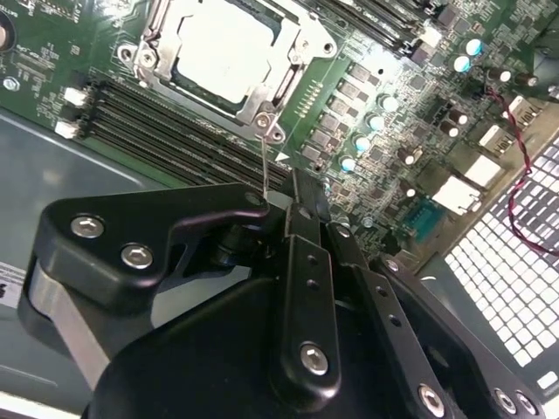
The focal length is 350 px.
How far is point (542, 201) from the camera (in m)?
0.16
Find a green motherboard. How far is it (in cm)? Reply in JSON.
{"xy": [360, 93], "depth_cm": 19.8}
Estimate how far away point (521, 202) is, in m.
0.17
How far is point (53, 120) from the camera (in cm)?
20.7
